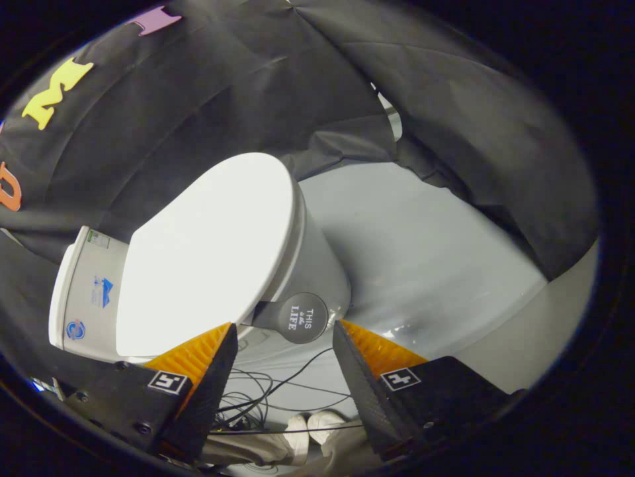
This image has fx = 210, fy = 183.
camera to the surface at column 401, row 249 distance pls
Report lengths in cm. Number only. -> 55
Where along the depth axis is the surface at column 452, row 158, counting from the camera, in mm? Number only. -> 458
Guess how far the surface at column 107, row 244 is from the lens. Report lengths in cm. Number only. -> 35
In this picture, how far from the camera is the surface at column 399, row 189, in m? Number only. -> 0.68
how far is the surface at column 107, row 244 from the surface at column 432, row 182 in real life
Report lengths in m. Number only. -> 1.00
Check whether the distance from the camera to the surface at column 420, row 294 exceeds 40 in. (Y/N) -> N.
